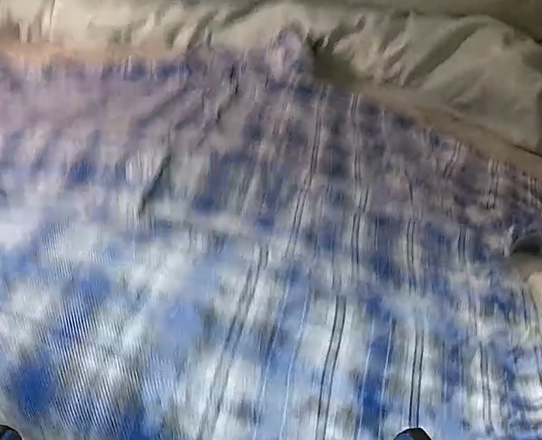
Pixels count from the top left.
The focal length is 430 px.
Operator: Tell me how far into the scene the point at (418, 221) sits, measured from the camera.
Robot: That's 32.3 cm.
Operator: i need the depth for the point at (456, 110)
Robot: Depth: 60.3 cm.
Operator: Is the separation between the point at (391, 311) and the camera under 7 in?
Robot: No.
